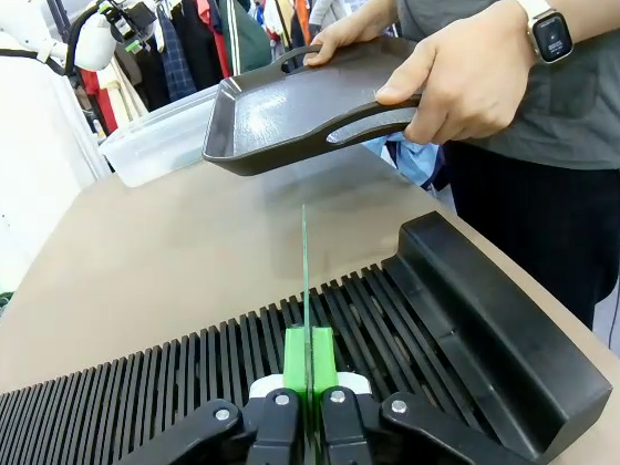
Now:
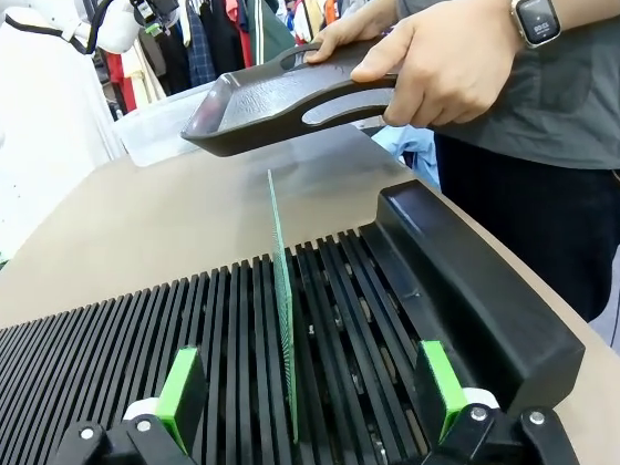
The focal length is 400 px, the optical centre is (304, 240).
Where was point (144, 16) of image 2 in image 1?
[122, 32]
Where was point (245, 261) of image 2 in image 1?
[272, 305]
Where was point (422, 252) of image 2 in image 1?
[455, 295]
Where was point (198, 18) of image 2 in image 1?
[170, 22]
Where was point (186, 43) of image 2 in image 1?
[160, 49]
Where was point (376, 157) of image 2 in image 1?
[379, 171]
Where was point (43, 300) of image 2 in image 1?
[59, 348]
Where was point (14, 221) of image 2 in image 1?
[7, 252]
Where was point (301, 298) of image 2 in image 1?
[339, 343]
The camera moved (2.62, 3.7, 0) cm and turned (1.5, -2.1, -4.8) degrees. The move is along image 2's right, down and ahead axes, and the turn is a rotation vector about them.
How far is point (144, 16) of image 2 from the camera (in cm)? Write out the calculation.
Match in image 1: (122, 32)
Lens distortion: too large to triangulate
Depth ≈ 64.1 cm
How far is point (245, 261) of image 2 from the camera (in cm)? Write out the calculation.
Match in image 1: (272, 305)
Lens distortion: small
With the camera's turn undone = (272, 305) rotated by (-1.5, 2.1, 4.8) degrees = (281, 313)
Shift in y = 313 - 261 = 52 px
Pixels from centre = 313 - 240 = 73 px
Depth = (focal length × move down - pixels from centre × move ahead) / shift = (400 × 3.7 - 73 × 0) / 52 = (1480 - 0) / 52 = 1480 / 52 = 28.5 cm
